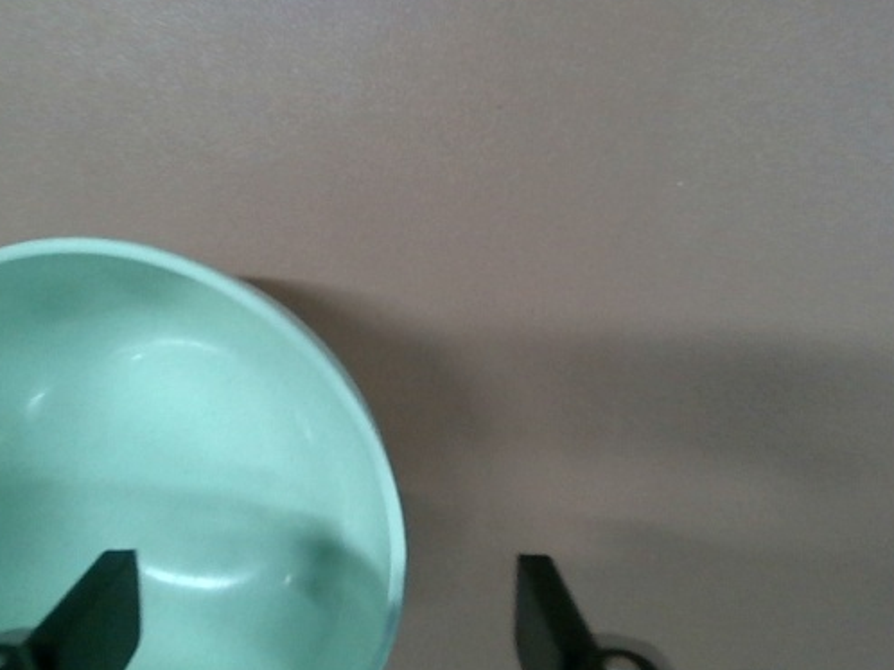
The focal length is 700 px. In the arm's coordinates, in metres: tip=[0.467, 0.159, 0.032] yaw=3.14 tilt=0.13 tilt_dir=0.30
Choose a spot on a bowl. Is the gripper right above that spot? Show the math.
Bowl: pixel (106, 462)
Where the gripper would land: (348, 533)
Offset right in the picture ≈ -0.072 m
Offset up in the picture ≈ 0.014 m
Picture right, in the arm's axes = (cos(yaw), sin(yaw)) = (cos(3.14), sin(3.14)) = (-1.000, 0.002)
Picture up, in the arm's axes = (-sin(yaw), cos(yaw)) = (-0.002, -1.000)
Move = offset right * picture right + offset up * picture up = -0.072 * (-1.000, 0.002) + 0.014 * (-0.002, -1.000) = (0.072, -0.014) m
Goal = tip + move = (0.467, 0.159) + (0.072, -0.014) = (0.539, 0.145) m
Length of the move = sqrt(0.072^2 + (-0.014)^2) = 0.073 m
Lined up (within 0.02 m)? 0.073 >= 0.02, so no
